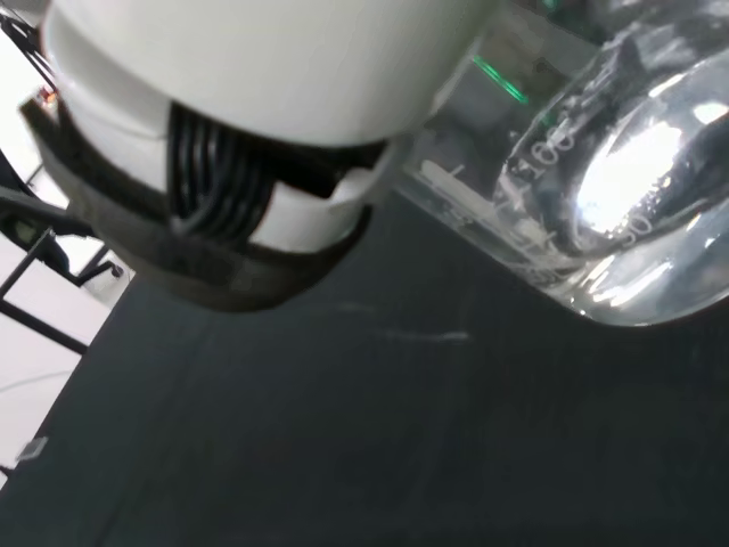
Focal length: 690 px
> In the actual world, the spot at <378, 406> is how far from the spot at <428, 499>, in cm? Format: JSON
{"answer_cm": 6.6}
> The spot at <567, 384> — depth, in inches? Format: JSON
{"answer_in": 10.3}
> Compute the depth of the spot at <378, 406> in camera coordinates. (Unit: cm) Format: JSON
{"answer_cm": 32.8}
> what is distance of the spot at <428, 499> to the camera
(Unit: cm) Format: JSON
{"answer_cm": 27.0}
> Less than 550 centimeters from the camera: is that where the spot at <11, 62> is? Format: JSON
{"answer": true}
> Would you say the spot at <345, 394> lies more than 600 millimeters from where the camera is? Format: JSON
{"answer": false}
